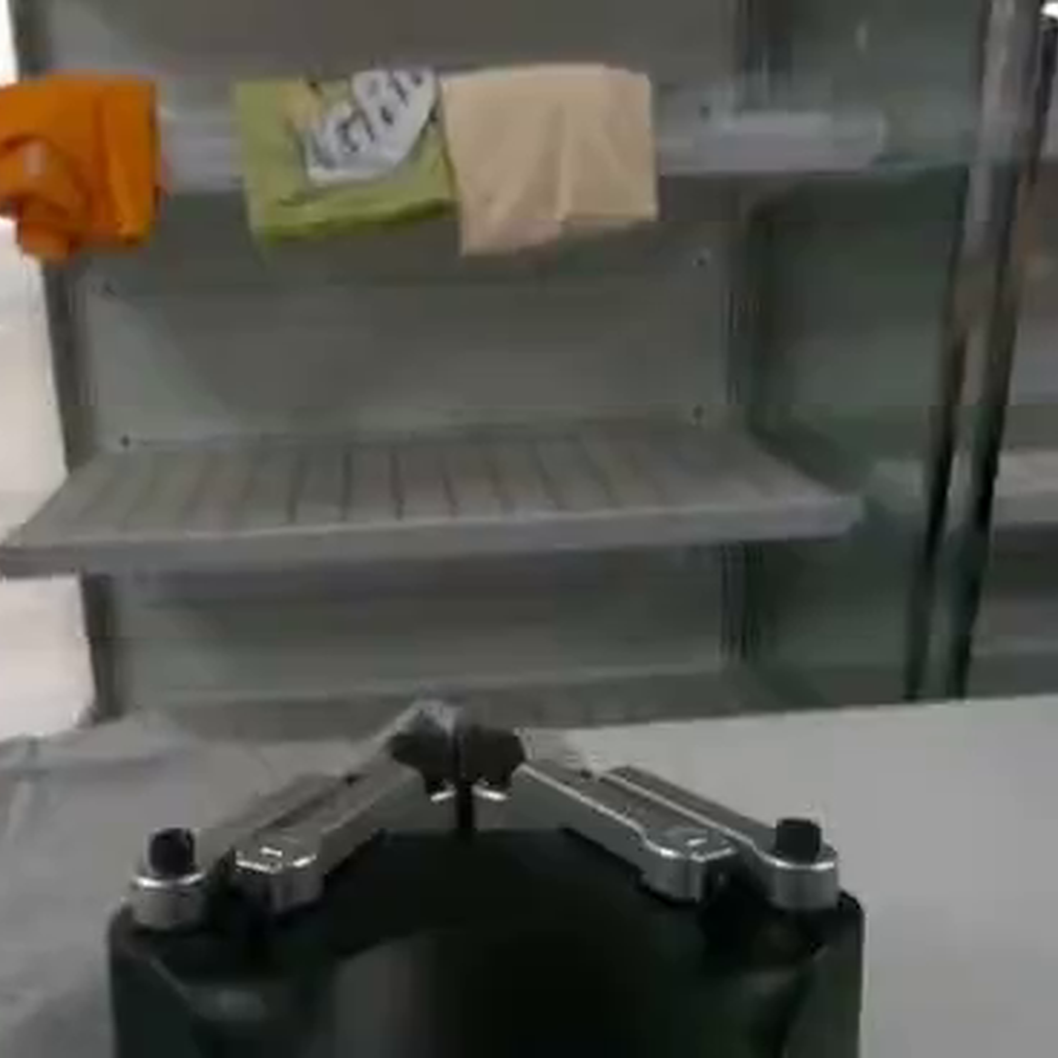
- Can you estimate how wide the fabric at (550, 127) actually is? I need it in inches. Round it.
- Edge to edge, the fabric at (550, 127) spans 7 inches.
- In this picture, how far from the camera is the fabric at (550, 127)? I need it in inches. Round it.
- The fabric at (550, 127) sits 34 inches from the camera.
